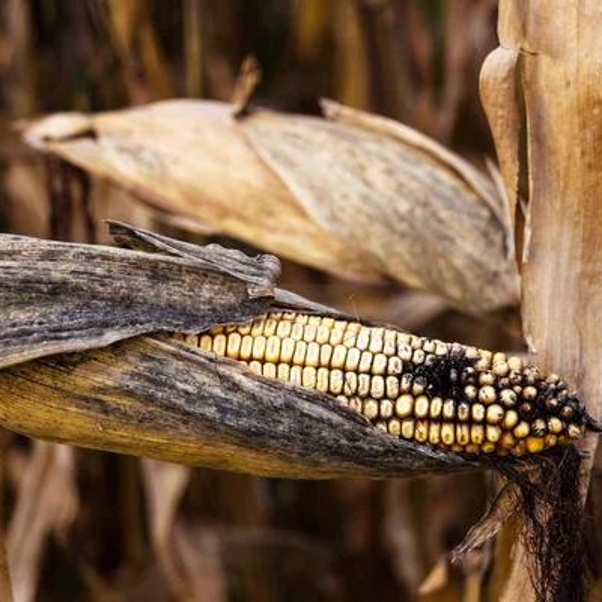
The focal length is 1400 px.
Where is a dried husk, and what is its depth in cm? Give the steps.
Pixel: (309, 191)
Opposite edges: (33, 124), (507, 246)
Size in pixels = √((507 - 33)² + (246 - 124)²) = 489 px
Physical size ≈ 21.0 cm
Depth = focal length × physical size / size in pixels = 1400 × 21.0 / 489 = 60.1 cm
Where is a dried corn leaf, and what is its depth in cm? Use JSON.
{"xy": [191, 414], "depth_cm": 43.3}
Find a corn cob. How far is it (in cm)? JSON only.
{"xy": [411, 383], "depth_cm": 42.7}
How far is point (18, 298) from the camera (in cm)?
42.6
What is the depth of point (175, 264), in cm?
43.9
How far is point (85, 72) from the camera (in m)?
0.811
